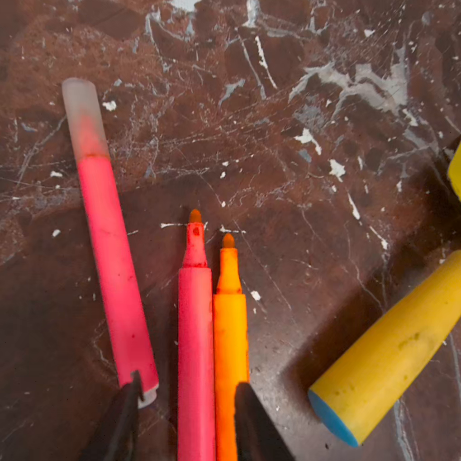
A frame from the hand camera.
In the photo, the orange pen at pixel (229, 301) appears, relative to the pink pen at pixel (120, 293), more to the right.
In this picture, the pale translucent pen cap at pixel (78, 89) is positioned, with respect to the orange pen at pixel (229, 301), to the left.
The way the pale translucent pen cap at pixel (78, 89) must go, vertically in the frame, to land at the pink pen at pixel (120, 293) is down.
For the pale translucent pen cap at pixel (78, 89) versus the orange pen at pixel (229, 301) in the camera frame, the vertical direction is up.
